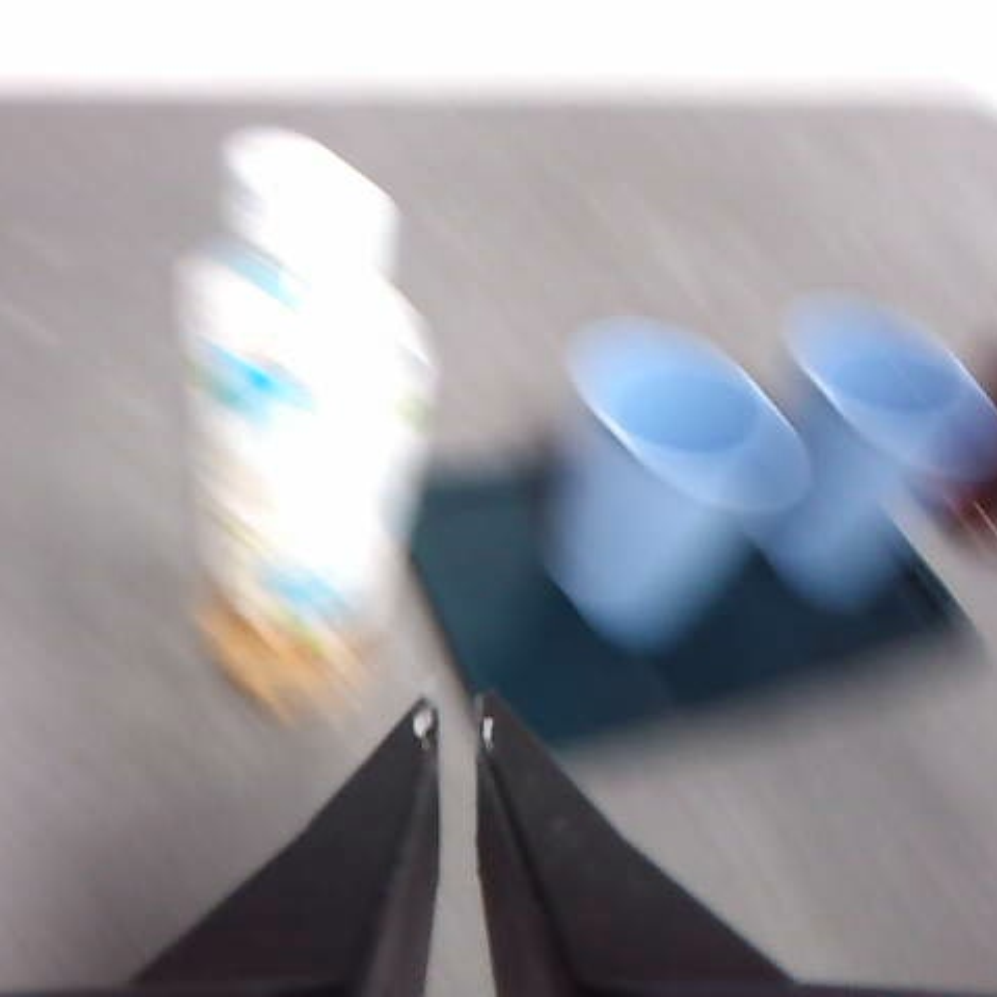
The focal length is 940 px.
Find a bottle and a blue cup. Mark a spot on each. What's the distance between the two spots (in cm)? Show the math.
Bottle: at (312, 372), depth: about 25.7 cm
Blue cup: at (678, 451), depth: about 43.6 cm
Gap across the image: about 14.2 cm
Depth gap = 43.6 - 25.7 = 17.9 cm
Straight-line distance = sqrt(gap across the image^2 + depth gap^2) = sqrt(14.2^2 + 17.9^2) = 22.8 cm
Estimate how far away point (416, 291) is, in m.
0.610
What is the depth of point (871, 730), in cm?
43.5
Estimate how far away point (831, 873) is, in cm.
38.2
